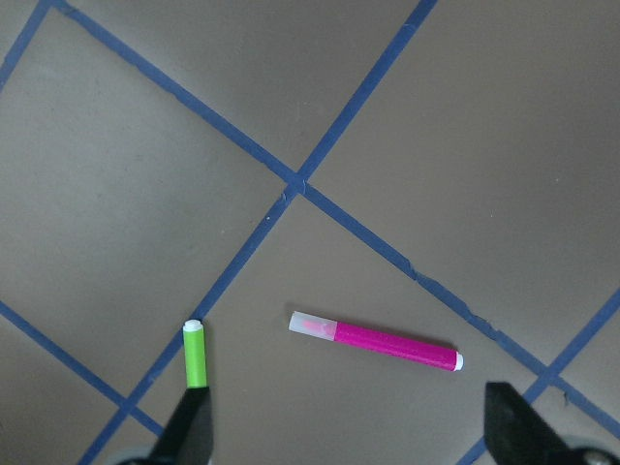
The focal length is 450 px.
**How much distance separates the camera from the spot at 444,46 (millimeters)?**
316 mm

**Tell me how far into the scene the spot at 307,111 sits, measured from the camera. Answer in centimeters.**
33.2 cm

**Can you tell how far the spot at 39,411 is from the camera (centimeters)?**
39.3 cm

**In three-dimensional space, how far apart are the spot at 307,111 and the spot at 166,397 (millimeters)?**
261 mm

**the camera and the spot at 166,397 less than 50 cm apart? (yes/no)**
Yes

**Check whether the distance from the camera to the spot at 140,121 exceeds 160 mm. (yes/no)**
Yes

